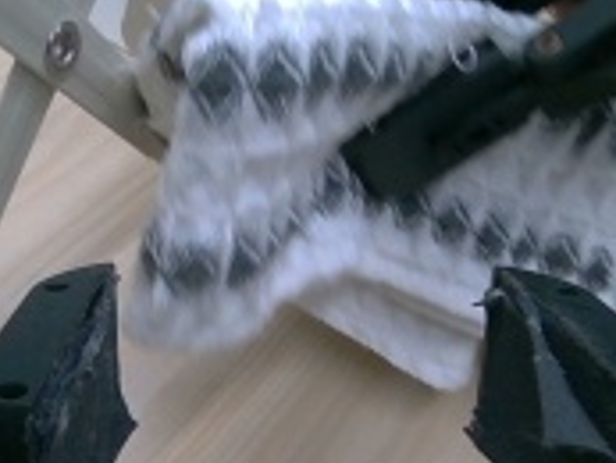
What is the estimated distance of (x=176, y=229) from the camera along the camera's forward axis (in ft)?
0.493

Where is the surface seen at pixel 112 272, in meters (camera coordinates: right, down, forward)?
(-0.028, 0.006, 0.106)

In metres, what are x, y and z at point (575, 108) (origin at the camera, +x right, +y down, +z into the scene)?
(0.056, -0.026, 0.172)

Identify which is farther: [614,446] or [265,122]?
[265,122]

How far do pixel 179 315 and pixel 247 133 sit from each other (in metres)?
0.039

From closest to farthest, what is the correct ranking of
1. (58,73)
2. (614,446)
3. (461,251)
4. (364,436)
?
(614,446) < (58,73) < (461,251) < (364,436)

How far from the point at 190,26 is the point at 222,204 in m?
0.034

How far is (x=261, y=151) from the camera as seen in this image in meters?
0.152

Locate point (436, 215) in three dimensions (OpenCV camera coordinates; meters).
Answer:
(0.031, -0.004, 0.193)

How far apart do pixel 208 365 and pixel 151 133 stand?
74 millimetres

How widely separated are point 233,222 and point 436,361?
7.7cm

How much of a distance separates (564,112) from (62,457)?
135 millimetres

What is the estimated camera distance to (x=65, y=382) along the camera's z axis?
0.258 ft

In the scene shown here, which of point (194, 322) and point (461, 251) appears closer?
point (194, 322)

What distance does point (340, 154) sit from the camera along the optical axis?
177 millimetres

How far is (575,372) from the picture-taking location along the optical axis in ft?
0.289

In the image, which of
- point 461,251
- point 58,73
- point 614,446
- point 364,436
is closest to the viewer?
point 614,446

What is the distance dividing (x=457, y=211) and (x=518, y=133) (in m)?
0.023

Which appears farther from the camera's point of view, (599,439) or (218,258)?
(218,258)

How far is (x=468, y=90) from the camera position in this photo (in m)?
0.171

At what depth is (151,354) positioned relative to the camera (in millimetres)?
221

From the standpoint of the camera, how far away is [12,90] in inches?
5.48

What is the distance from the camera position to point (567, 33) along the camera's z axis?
16.5 centimetres
